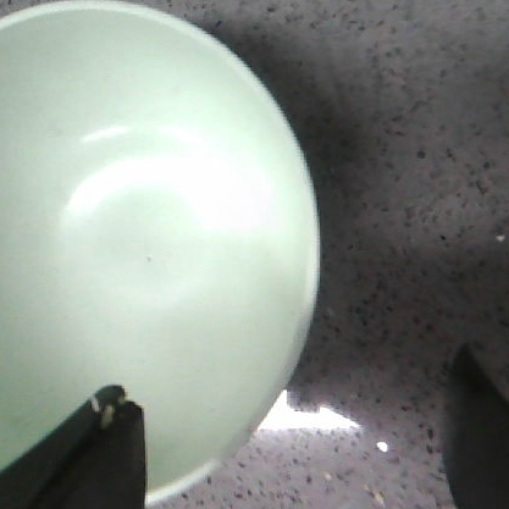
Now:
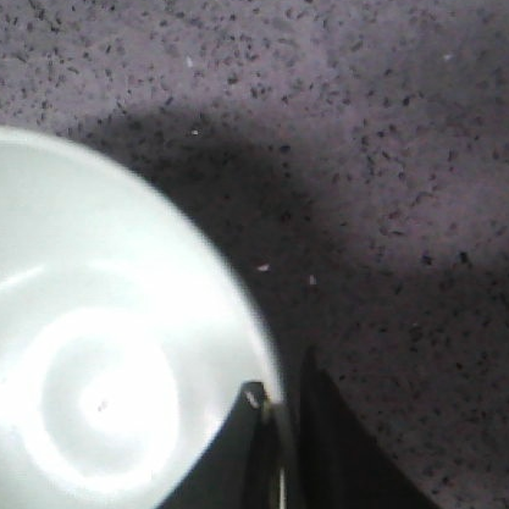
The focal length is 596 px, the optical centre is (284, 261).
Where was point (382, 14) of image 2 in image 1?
out of view
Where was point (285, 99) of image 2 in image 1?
[315, 24]
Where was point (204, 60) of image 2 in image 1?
out of view
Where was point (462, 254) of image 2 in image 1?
[450, 148]
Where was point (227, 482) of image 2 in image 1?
on the gripper
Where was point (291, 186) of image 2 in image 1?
[317, 93]
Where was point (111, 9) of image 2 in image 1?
out of view
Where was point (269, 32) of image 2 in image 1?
out of view
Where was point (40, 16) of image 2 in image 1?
out of view
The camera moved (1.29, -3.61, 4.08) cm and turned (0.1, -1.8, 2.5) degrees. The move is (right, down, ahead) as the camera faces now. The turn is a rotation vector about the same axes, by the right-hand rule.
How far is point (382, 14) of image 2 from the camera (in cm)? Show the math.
Same point in image 1: out of view, so can't triangulate
Estimated depth ≈ 15.4 cm
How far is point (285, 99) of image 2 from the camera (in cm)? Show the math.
Same point in image 1: (315, 24)
Lens distortion: small
Corrected for the turn = (315, 24) rotated by (-0.1, 1.8, -2.5) degrees = (323, 23)
Disparity in y = 23 - 99 = -76 px
Pixels from centre = 23 - 261 = -238 px
Depth = (focal length * move down - pixels from centre * move ahead) / disparity = (596 * (-3.61) - (-238) * 4.08) / (-76) = (-2151.56 - (-971.04)) / (-76) = -1180.52 / (-76) = 15.5 cm
